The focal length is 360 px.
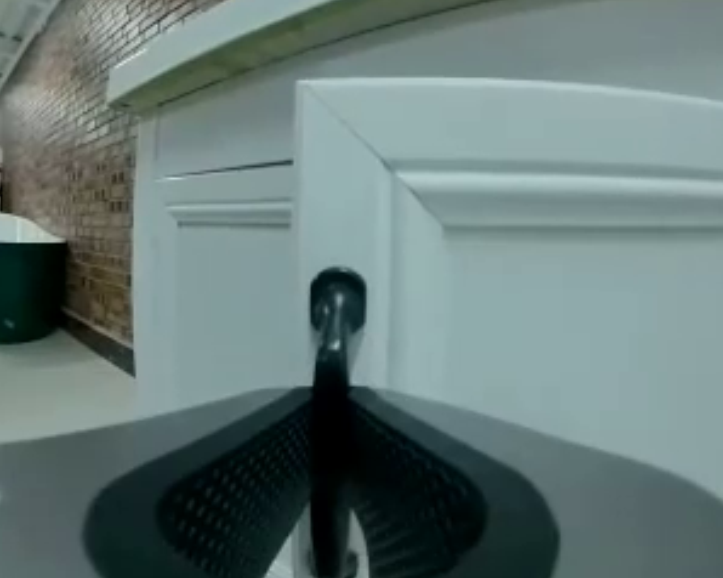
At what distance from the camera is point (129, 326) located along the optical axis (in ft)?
4.589

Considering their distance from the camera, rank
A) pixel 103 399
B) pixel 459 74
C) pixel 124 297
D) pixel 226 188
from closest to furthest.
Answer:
pixel 459 74
pixel 226 188
pixel 103 399
pixel 124 297

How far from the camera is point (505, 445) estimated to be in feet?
0.260

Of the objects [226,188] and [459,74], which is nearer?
[459,74]

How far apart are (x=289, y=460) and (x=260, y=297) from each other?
216 mm

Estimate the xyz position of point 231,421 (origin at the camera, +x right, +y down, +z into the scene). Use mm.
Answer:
(-31, 34, 88)

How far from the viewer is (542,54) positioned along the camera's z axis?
0.167 m

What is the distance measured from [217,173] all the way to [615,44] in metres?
0.321

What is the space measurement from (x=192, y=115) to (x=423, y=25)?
10.02 inches

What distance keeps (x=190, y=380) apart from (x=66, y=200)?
2086 mm

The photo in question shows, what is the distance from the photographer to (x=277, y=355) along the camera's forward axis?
0.299 metres

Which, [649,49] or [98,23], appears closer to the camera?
[649,49]

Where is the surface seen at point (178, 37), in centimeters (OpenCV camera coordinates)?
(-17.2, -23.1, 26.6)

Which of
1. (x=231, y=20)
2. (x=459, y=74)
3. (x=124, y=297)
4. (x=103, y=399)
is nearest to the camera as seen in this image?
(x=459, y=74)

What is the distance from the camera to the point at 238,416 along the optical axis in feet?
0.301

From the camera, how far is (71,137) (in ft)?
5.310

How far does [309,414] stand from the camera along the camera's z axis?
107 mm

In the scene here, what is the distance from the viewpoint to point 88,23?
147.7 cm

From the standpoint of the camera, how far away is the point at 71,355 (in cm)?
150.3

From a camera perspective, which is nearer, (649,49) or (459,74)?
(649,49)

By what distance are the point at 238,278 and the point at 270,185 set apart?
8.8cm

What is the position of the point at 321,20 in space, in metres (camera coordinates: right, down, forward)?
(-0.025, -0.183, 0.208)

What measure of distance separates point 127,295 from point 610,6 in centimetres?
167.4
